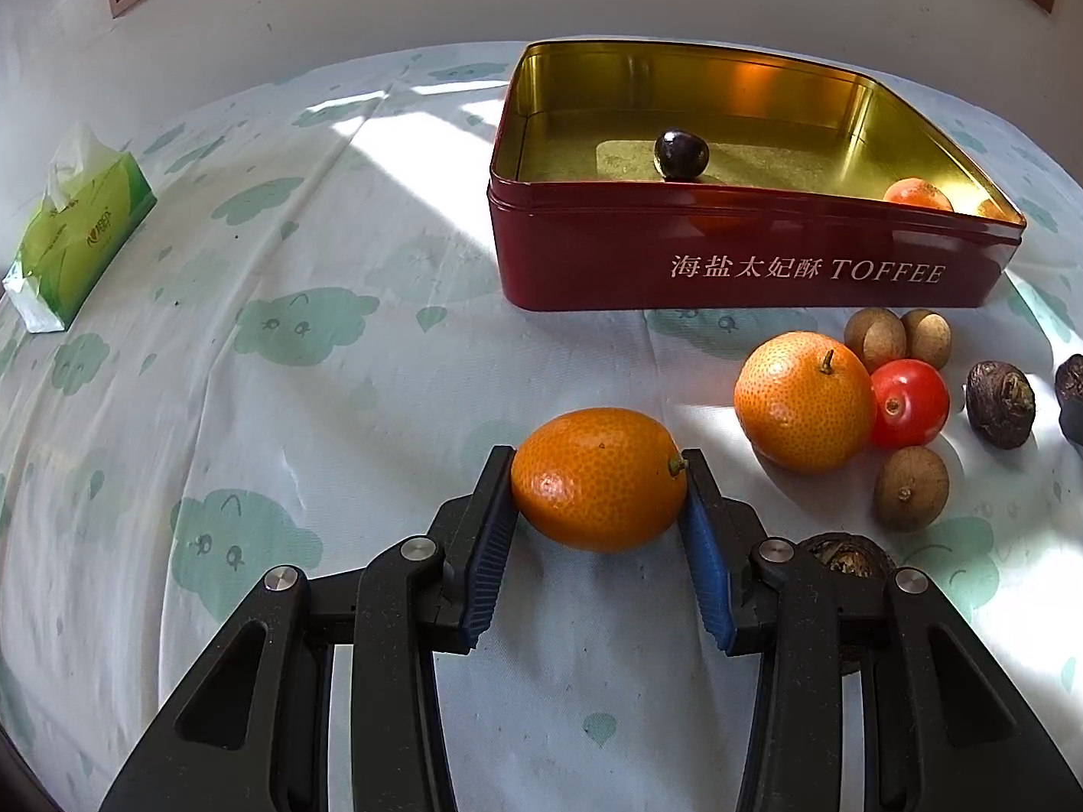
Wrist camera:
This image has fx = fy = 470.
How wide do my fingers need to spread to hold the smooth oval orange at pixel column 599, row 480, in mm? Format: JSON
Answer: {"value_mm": 39}
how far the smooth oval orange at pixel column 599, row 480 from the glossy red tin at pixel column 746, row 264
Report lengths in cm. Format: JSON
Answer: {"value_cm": 9.6}
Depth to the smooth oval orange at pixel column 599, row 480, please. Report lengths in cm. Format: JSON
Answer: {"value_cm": 9.2}
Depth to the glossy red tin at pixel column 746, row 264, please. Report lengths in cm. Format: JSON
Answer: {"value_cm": 15.3}
